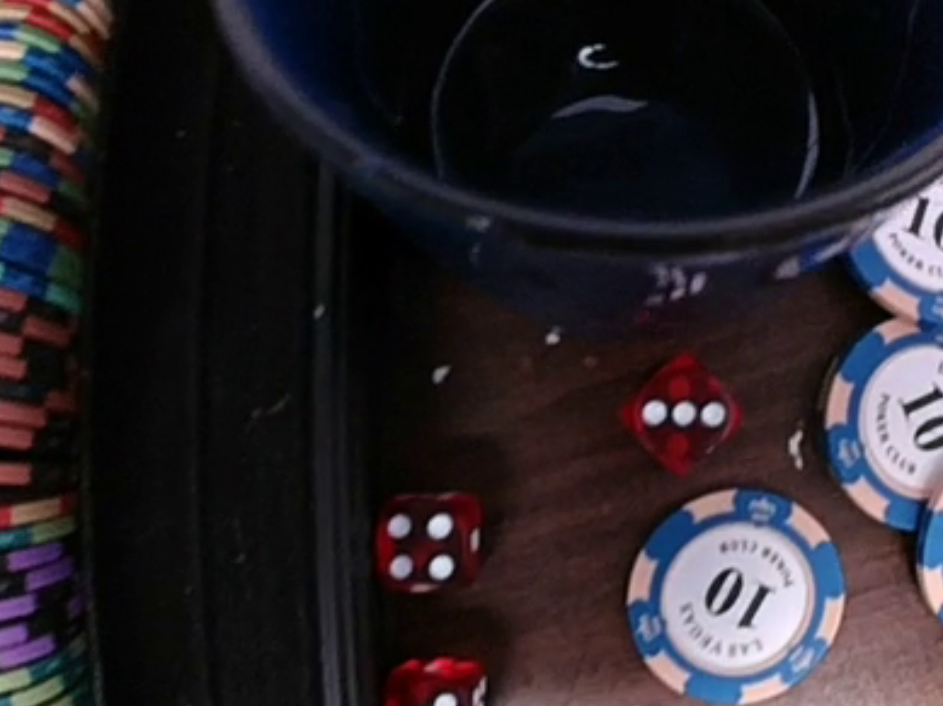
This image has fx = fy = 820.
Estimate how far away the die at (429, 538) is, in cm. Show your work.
True span ≈ 1.6 cm
Endpoints: (429, 496), (429, 590)
Apparent span = 590 - 496 = 94 px
Depth = focal length × true span / apparent span = 820 × 1.6 / 94 = 14.0 cm
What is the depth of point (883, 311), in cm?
14.6
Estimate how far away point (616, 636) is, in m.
0.15
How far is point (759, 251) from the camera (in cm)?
6.5
